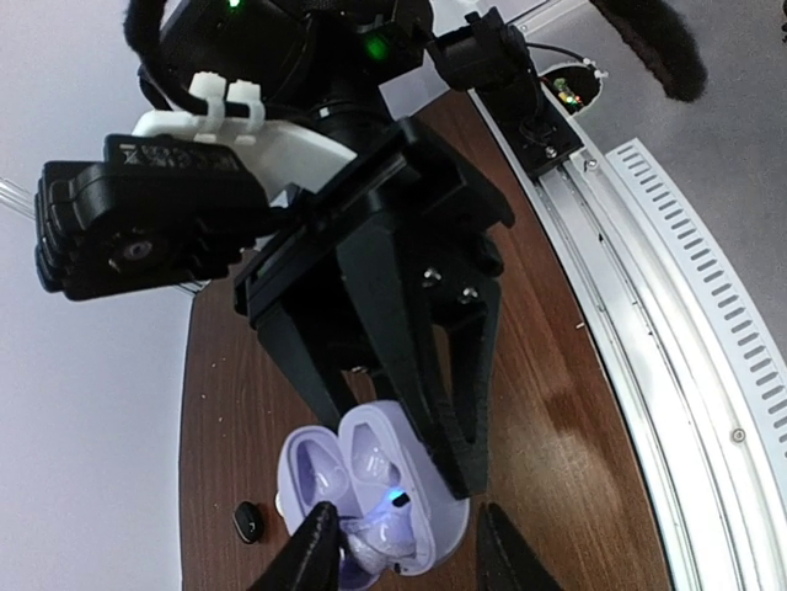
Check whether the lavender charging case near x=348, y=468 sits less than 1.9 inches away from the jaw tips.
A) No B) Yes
B

